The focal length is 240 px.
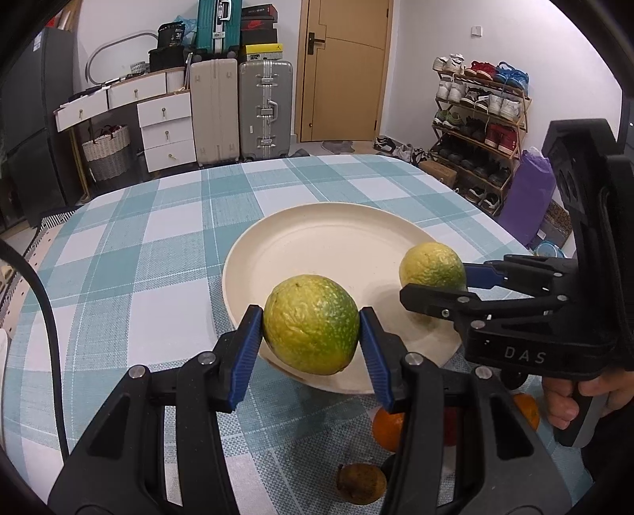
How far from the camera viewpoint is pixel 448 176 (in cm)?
157.5

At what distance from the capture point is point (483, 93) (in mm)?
1298

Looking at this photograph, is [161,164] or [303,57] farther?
[303,57]

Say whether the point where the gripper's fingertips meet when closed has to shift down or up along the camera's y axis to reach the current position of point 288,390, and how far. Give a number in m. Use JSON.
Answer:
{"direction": "down", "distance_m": 0.069}

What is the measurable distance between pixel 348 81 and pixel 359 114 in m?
0.468

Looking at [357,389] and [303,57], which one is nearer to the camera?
[357,389]

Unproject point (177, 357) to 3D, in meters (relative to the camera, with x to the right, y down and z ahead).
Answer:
(-0.108, 0.089, 0.162)

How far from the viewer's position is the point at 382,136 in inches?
115.28

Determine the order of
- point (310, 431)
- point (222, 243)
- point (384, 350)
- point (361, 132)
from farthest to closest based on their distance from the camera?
point (361, 132)
point (222, 243)
point (310, 431)
point (384, 350)

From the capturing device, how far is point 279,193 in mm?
385

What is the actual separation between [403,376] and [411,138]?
3047 mm

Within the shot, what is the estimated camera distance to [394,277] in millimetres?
245

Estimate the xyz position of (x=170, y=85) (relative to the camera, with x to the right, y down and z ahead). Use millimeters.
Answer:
(-854, -992, 1059)

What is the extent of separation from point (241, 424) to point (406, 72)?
3.295 meters

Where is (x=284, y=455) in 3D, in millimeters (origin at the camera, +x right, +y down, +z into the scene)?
(-17, 136, 115)

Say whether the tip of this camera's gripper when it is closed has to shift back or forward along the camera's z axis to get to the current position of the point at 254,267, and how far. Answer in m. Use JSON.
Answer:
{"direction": "forward", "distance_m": 0.104}

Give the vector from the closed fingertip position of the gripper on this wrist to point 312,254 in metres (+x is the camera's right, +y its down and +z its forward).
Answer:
(0.002, -0.027, 0.132)

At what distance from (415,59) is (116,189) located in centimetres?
321.0

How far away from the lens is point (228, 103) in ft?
4.327

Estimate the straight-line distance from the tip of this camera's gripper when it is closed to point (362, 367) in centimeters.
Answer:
7.0

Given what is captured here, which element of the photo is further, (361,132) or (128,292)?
(361,132)

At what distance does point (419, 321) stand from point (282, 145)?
5.835 feet

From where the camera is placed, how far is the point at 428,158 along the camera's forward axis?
2000mm

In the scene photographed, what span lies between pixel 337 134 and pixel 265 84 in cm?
158.7

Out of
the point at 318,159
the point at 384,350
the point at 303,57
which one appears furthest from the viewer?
the point at 303,57

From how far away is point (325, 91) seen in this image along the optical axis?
7.781 ft

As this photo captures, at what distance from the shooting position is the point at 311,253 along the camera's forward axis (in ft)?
0.865
